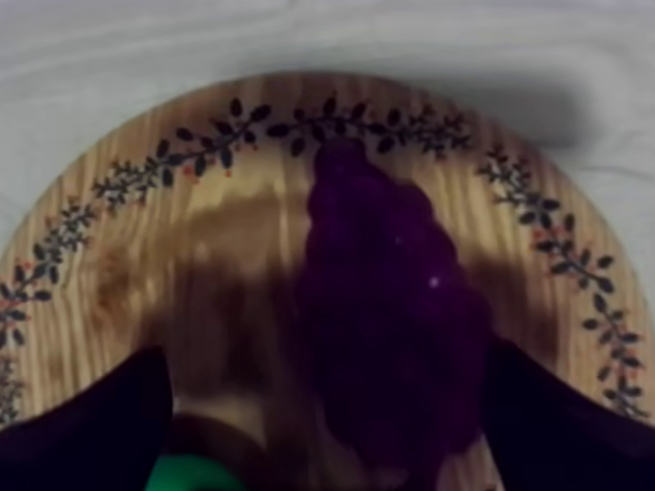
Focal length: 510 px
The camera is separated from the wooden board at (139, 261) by 0.188 metres.
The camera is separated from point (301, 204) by 0.189 metres.
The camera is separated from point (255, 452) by 0.187 metres.
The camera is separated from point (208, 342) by 0.189 metres.
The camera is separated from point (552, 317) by 0.184 metres.
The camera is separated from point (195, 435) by 0.187 metres.
